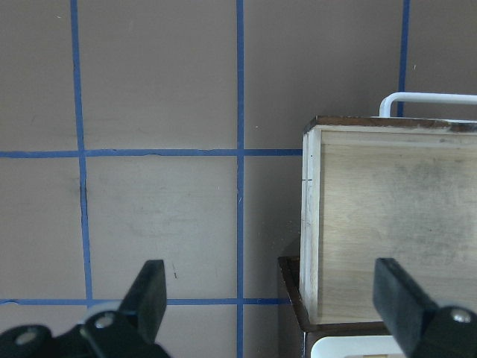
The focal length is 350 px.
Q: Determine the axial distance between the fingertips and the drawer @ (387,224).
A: about 10.1 inches
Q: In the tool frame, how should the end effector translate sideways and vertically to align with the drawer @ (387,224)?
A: 6.1 inches right and 2.8 inches down
